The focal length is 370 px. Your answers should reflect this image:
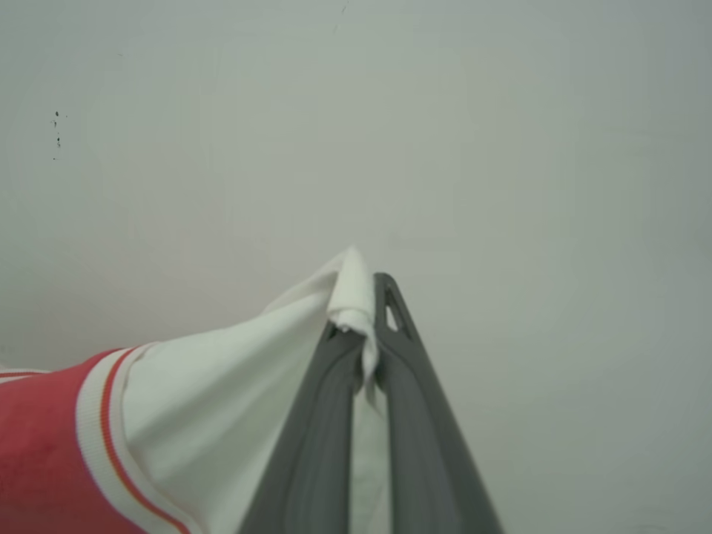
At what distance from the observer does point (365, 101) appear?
33.9cm

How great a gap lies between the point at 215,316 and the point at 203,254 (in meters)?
0.07

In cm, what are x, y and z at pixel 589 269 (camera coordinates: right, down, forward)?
(23.4, 0.2, 35.3)

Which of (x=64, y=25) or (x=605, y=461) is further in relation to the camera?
(x=605, y=461)

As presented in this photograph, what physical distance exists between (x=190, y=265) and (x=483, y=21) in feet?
1.21

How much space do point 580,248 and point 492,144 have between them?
5.35 inches

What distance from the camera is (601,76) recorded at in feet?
1.06

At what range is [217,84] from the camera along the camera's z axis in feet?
1.12

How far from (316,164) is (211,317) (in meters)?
0.19

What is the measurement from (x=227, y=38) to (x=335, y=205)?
185mm

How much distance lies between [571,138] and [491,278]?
153mm

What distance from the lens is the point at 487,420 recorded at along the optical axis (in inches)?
15.24

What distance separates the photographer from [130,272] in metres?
0.38

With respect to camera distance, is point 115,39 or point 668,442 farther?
point 668,442

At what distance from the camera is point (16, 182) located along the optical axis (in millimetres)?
369

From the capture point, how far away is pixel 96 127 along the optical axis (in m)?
0.35

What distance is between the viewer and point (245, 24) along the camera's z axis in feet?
1.09

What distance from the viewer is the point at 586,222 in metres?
0.35

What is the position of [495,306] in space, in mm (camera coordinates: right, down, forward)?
(143, 40, 366)

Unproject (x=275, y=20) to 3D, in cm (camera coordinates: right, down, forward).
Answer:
(-7.5, -23.0, 33.1)
